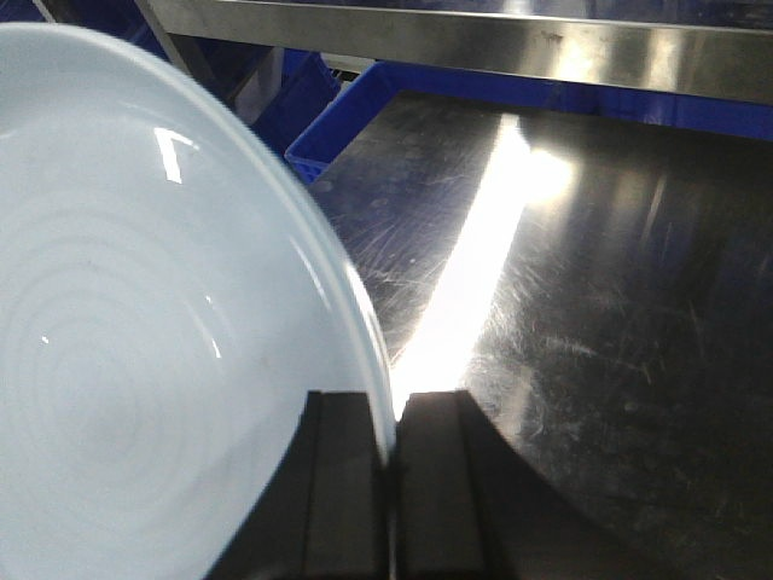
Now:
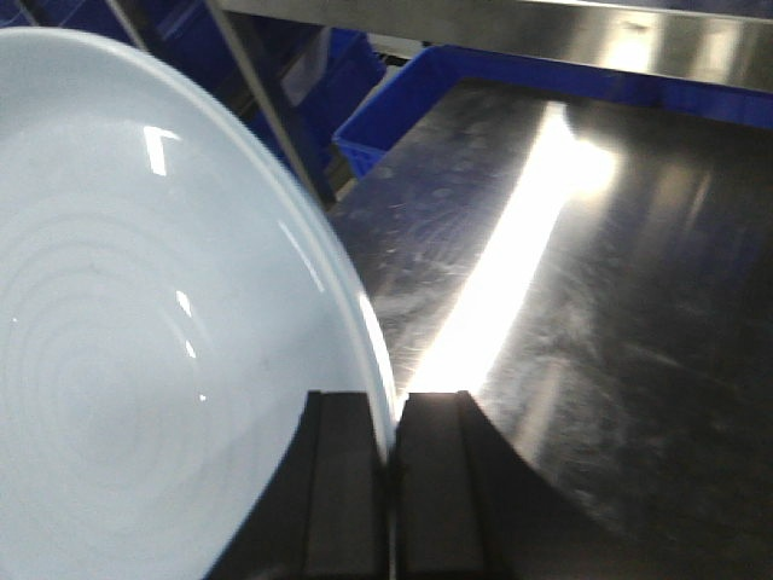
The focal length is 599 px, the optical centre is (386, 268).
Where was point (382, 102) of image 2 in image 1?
[333, 117]
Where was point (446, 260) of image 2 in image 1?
[382, 268]
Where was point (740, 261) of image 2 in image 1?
[652, 254]
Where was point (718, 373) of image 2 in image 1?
[629, 361]
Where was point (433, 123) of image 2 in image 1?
[371, 136]
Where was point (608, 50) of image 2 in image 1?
[527, 60]
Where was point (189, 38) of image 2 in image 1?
hidden
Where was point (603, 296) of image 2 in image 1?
[526, 294]
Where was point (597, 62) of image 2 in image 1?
[514, 72]
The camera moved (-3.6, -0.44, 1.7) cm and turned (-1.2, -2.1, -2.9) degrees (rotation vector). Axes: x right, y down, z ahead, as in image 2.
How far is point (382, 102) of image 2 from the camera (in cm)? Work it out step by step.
Same point in image 1: (333, 117)
Lens distortion: small
Without the rotation = (333, 117) rotated by (1.2, 2.1, 2.9) degrees = (363, 102)
Disparity in x = 363 - 382 = -19 px
Pixels from centre = 363 - 386 = -23 px
Depth = (focal length × move right - pixels from centre × move ahead) / disparity = (599 × (-3.6) - (-23) × 1.7) / (-19) = (-2156.4 - (-39.1)) / (-19) = -2117.3 / (-19) = 111.4 cm
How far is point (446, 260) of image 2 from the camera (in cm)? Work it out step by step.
Same point in image 1: (382, 268)
Lens distortion: small
Without the rotation = (382, 268) rotated by (1.2, 2.1, 2.9) degrees = (404, 256)
Disparity in x = 404 - 446 = -42 px
Pixels from centre = 404 - 386 = 18 px
Depth = (focal length × move right - pixels from centre × move ahead) / disparity = (599 × (-3.6) - 18 × 1.7) / (-42) = (-2156.4 - 30.6) / (-42) = -2187 / (-42) = 52.1 cm
